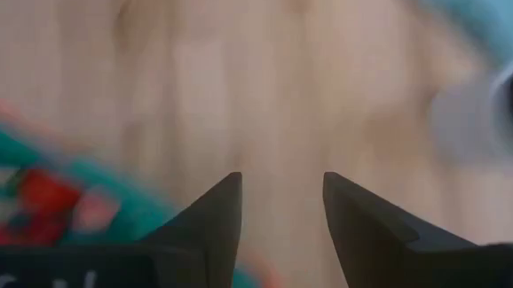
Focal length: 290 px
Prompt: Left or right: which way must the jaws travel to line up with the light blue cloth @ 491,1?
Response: right

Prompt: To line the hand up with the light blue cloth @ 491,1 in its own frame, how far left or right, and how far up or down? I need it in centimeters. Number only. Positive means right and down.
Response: 27, -8

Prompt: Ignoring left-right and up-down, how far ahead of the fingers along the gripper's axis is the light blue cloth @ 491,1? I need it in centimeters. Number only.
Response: 28

